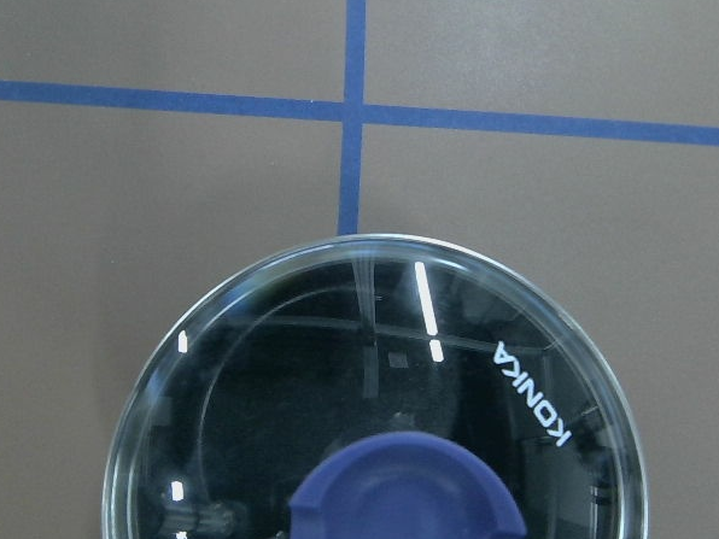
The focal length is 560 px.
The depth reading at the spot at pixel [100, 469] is 26.0 cm.
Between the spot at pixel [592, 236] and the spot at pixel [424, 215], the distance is 8.8 cm.
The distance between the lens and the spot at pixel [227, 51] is 27.9 cm.
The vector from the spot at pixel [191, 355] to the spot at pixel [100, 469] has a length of 8.7 cm.
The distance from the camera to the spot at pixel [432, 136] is 28.5 cm.
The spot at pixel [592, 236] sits 28.7 cm from the camera.
